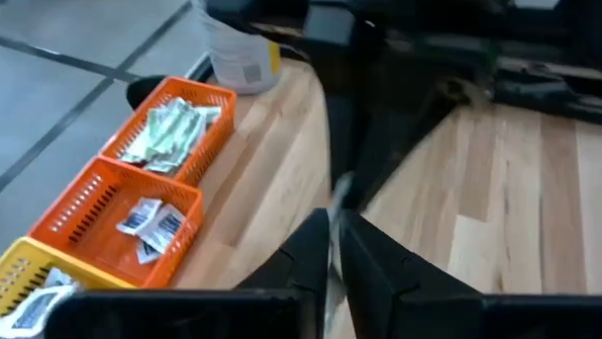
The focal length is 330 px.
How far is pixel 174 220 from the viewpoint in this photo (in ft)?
1.260

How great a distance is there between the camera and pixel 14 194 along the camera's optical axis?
145.4cm

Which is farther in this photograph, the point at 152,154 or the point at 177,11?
the point at 177,11

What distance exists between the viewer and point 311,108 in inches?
19.46

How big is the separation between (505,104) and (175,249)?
48.5 cm

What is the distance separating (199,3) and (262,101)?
159mm

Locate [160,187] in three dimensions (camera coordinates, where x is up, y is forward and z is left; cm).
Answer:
(-2.1, 37.7, 16.2)

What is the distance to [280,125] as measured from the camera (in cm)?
47.9

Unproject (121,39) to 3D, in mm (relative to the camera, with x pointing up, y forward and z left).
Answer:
(832, 2109, 1154)

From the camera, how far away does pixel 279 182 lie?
0.422m

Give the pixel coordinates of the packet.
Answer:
(330,253)

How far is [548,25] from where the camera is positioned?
0.098 meters

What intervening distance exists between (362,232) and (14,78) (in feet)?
8.501

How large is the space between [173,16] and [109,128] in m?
1.023

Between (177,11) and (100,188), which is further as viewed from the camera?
(177,11)

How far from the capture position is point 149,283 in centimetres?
30.4

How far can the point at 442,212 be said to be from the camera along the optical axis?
0.384 meters

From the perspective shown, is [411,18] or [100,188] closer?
[411,18]
